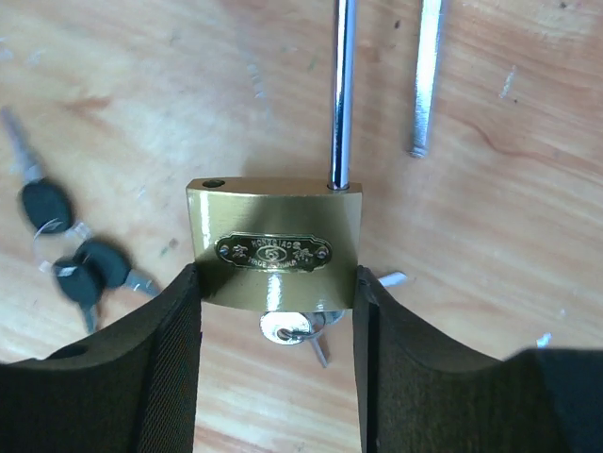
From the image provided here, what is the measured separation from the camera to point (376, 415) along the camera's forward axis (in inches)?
4.04

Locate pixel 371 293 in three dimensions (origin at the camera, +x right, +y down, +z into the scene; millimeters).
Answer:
(20, 19, 114)

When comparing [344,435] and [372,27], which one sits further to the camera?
[344,435]

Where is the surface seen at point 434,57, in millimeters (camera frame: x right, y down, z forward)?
(47, -60, 143)

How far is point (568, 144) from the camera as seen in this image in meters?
0.149

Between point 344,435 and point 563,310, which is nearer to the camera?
point 563,310

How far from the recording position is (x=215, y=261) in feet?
0.448

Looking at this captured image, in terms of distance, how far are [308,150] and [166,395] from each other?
0.100 m

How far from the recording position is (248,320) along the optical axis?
0.610ft

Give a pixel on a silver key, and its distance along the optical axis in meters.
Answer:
(286, 327), 0.167 meters

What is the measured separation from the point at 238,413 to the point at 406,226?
127 mm

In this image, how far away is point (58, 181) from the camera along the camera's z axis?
17.2 centimetres

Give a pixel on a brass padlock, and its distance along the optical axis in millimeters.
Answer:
(275,243), 132 millimeters

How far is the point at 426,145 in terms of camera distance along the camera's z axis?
0.153 meters

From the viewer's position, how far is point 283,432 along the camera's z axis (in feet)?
0.676

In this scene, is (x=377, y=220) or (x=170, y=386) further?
(x=377, y=220)

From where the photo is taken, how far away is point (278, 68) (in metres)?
0.149

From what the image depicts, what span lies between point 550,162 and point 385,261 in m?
0.073

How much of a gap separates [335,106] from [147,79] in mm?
80
